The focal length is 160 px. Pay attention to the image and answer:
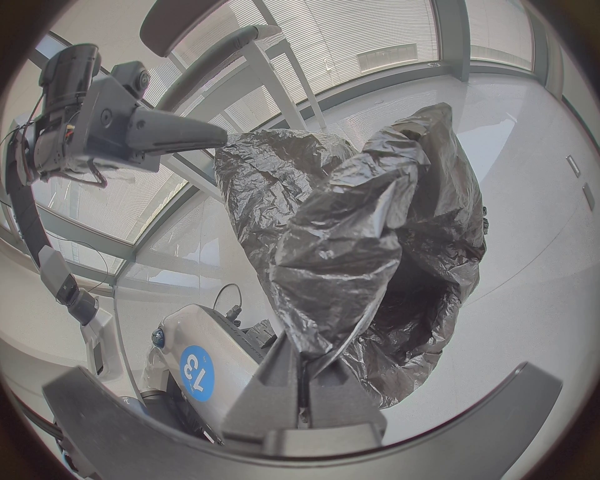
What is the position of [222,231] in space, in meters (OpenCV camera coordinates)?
(-0.331, -0.041, 0.659)

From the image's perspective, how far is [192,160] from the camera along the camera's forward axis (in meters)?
0.647

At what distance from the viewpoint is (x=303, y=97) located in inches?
24.59

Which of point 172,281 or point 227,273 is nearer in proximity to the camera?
point 227,273

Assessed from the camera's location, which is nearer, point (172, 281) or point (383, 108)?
point (383, 108)

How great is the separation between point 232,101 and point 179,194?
37.41 inches

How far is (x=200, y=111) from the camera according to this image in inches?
8.66

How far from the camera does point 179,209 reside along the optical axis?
0.948 m

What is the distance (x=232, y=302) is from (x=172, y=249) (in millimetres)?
647

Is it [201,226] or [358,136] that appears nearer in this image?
[358,136]

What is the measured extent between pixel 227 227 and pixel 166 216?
2.410 feet

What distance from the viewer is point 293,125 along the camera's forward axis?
263mm

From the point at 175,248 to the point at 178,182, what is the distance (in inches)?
16.24

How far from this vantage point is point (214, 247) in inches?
25.65

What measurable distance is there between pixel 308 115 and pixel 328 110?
0.330 ft

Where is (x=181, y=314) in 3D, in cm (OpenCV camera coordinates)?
(-24.7, 15.5, 27.2)

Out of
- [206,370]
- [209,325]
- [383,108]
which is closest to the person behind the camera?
[206,370]

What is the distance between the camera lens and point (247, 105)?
0.595 m

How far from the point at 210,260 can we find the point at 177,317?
39.7cm

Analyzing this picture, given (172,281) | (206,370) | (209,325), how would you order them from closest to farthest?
(206,370), (209,325), (172,281)

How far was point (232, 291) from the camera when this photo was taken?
535mm

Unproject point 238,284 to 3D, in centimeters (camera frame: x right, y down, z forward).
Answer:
(-21.4, 15.4, 53.3)

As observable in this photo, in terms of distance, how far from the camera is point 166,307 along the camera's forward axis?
0.703m
